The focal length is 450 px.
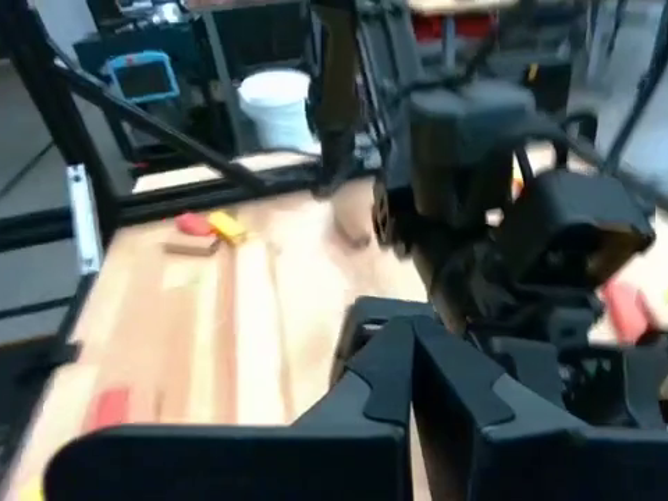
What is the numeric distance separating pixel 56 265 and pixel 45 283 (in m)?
0.147

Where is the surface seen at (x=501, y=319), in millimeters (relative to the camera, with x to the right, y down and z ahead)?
(73, 30, 192)

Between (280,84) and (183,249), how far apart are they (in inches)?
66.14

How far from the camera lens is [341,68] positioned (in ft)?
1.800

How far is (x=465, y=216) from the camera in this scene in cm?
23.9

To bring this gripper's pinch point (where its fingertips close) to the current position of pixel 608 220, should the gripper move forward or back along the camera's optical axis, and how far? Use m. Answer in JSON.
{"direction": "forward", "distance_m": 0.065}

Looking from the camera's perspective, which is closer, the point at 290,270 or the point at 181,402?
the point at 181,402

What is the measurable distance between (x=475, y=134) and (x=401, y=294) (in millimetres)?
289

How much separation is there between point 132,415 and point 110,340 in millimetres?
119

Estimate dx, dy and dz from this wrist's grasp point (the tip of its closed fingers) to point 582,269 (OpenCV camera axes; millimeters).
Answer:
(90, -11, 81)

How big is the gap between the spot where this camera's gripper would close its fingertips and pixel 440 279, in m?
0.134

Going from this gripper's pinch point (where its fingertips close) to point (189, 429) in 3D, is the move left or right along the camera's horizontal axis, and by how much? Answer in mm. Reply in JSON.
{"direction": "left", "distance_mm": 30}

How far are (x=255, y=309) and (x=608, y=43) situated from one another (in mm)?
4247

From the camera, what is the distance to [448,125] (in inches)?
8.50

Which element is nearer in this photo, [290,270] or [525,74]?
[290,270]

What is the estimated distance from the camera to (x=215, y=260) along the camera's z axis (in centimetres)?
59.0

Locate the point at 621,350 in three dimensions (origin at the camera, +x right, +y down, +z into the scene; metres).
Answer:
(0.118, 0.041, 0.175)

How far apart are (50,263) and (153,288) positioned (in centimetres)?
206.6

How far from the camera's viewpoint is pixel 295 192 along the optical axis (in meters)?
0.714

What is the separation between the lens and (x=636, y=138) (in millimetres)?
2535

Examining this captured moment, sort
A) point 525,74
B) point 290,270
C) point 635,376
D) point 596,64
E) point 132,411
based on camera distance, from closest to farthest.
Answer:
point 635,376 < point 132,411 < point 290,270 < point 525,74 < point 596,64

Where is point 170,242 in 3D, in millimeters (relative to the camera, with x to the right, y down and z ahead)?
(-219, -10, 623)

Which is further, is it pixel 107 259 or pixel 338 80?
pixel 107 259

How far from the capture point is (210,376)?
43.1cm

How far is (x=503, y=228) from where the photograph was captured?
208 mm

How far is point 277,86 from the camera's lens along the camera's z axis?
6.872 ft

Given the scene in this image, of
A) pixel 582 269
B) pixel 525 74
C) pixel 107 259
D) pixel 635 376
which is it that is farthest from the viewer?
pixel 525 74
